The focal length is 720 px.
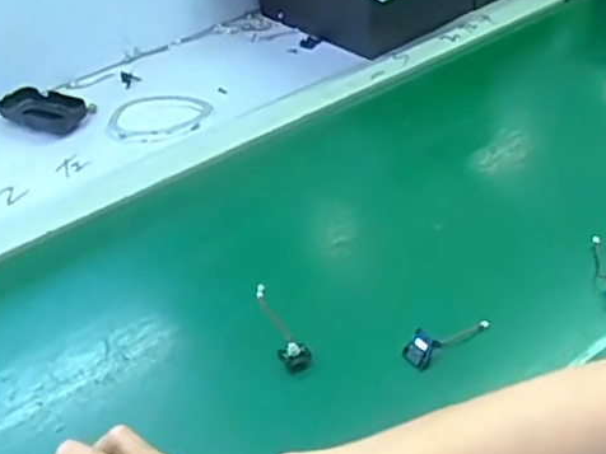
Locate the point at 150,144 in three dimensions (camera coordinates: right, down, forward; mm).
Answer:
(-166, -90, 785)

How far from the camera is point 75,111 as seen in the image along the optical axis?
0.844 metres

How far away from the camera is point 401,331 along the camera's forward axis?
749 mm

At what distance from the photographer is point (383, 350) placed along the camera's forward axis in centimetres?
74.0

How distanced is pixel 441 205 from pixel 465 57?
9.01 inches

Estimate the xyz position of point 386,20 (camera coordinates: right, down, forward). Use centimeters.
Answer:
(10.0, -24.8, 86.4)

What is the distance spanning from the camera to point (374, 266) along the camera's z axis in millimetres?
761

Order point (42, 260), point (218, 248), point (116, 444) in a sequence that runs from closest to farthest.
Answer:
point (116, 444) → point (42, 260) → point (218, 248)

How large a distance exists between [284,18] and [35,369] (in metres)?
0.626

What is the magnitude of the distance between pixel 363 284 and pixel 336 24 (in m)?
0.361

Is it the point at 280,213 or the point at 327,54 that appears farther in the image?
the point at 327,54

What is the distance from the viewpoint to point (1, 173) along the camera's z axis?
776 mm

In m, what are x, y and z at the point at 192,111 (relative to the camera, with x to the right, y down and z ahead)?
(-0.126, -0.132, 0.820)

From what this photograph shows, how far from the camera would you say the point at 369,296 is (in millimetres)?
752

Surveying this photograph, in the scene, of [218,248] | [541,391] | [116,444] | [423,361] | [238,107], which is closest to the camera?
[541,391]

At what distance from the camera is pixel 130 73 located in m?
0.923

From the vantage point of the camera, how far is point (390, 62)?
866mm

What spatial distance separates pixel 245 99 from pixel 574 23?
1.457 feet

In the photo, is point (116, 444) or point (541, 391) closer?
point (541, 391)

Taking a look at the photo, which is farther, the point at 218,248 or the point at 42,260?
the point at 218,248

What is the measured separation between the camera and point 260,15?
1.028m

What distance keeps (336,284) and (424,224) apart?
4.37 inches

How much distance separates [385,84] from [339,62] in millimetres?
93
